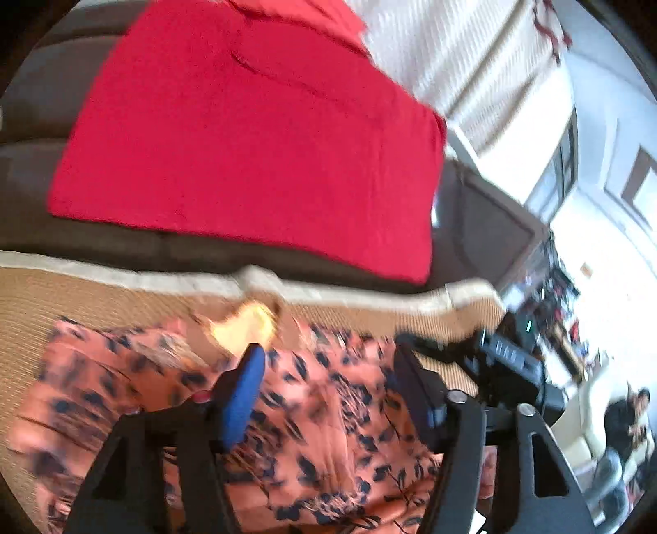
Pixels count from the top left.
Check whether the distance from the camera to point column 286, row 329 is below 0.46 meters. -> yes
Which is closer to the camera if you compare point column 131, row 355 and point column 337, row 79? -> point column 131, row 355
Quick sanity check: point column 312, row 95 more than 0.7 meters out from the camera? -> no
